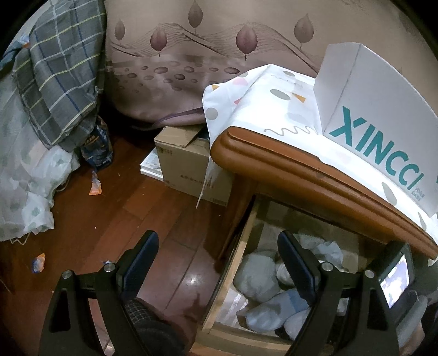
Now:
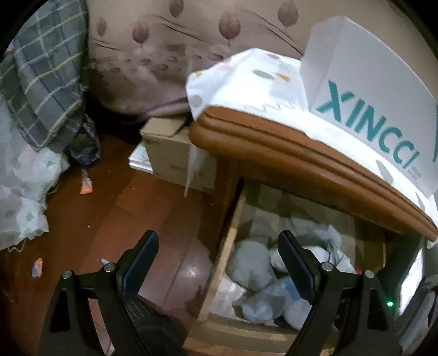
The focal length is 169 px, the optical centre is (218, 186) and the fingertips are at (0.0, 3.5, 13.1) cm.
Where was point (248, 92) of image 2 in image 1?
[267, 114]
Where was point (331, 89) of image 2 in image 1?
[345, 115]
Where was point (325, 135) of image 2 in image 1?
[337, 160]
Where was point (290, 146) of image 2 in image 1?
[305, 170]
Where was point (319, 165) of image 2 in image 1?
[329, 188]
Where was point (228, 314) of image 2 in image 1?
[231, 323]
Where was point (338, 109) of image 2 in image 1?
[349, 134]
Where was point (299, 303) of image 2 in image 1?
[300, 314]
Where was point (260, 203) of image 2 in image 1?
[268, 217]
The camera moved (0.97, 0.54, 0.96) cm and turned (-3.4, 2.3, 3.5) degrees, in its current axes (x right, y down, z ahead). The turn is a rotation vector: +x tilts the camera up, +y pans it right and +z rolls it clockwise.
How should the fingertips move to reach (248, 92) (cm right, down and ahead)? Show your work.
Match in image 1: (267, 114)
Lens distortion: too large to triangulate
Estimated depth ≈ 14.5 cm
Right of the camera ≈ 3.0 cm
Down from the camera ≈ -9.1 cm
Offset = (right, down, depth) - fingertips = (3.0, -9.1, 14.5) - (0.0, 3.5, 13.1) = (3.0, -12.6, 1.4) cm
Would closing now pinch that exact spot? no
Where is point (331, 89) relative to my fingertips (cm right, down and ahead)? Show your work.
Match in image 1: (345, 115)
Lens distortion: too large to triangulate
Estimated depth ≈ 11.6 cm
Right of the camera ≈ 10.9 cm
Down from the camera ≈ -9.3 cm
Offset = (right, down, depth) - fingertips = (10.9, -9.3, 11.6) - (0.0, 3.5, 13.1) = (10.9, -12.8, -1.5) cm
Would closing now pinch that exact spot? no
